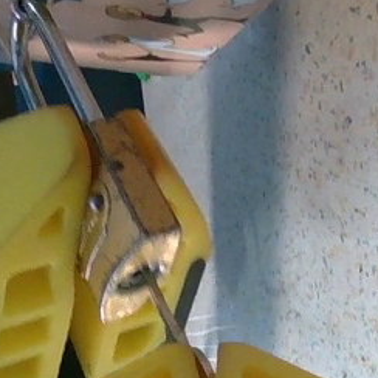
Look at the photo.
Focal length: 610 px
[request] please estimate depth for the small brass-coloured metal padlock @ (124, 217)
Use centimetres. Round it.
[reply] 10 cm
[request] please estimate depth for the surface at (244, 39)
Use centimetres. Round it.
[reply] 29 cm
[request] please estimate depth for the surface at (236, 231)
Use centimetres. Round it.
[reply] 36 cm
[request] please estimate depth for the surface at (11, 346)
Use centimetres. Round it.
[reply] 12 cm
[request] please estimate depth for the surface at (286, 154)
Use centimetres. Round it.
[reply] 26 cm
[request] please estimate depth for the surface at (138, 155)
Use centimetres. Round it.
[reply] 11 cm
